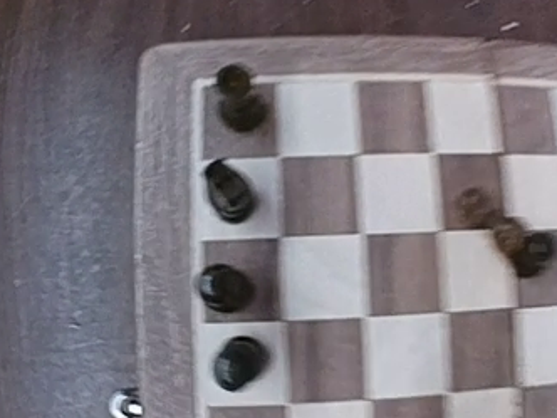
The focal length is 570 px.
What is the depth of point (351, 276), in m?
0.209
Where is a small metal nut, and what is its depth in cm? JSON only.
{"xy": [126, 405], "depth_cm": 22.1}
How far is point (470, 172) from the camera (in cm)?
21.7
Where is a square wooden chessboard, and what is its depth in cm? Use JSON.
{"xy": [435, 383], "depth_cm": 20.5}
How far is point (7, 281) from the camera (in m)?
0.225
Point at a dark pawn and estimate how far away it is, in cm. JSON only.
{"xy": [240, 361], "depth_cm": 19.3}
